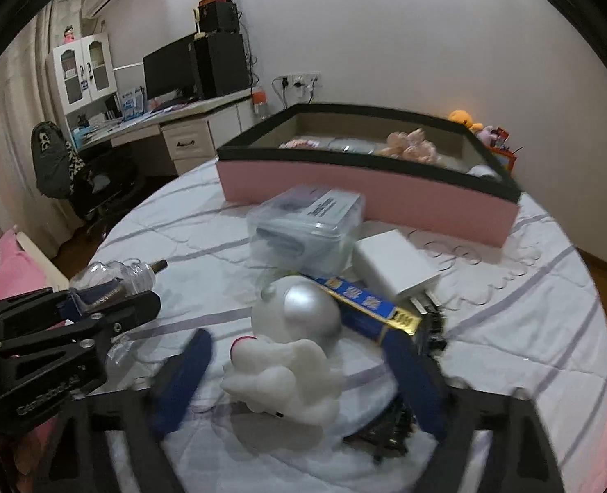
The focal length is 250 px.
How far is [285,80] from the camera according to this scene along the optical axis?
1.195 metres

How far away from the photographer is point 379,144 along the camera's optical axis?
1.154ft

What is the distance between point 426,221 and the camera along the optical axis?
19.4 centimetres

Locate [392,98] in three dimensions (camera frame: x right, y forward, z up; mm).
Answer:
(463, 1095, 781)

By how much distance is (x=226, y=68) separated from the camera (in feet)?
3.294

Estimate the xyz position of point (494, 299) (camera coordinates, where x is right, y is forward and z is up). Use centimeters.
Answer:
(13.3, 13.6, -3.4)

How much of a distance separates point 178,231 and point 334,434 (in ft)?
0.681

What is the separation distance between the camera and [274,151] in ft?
0.672

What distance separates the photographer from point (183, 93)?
4.249ft

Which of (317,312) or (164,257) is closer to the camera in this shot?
(317,312)

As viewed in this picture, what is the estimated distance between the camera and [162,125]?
1.015m

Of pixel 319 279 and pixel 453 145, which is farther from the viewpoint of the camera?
pixel 453 145

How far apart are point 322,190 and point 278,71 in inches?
54.24

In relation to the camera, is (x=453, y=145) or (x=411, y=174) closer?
(x=411, y=174)

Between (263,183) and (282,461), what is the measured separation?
0.696 ft

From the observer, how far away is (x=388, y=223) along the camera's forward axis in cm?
20.7

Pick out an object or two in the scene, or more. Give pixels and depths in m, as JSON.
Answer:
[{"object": "white figurine", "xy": [286, 374], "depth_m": 0.082}]

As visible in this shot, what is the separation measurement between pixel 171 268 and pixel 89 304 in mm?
82
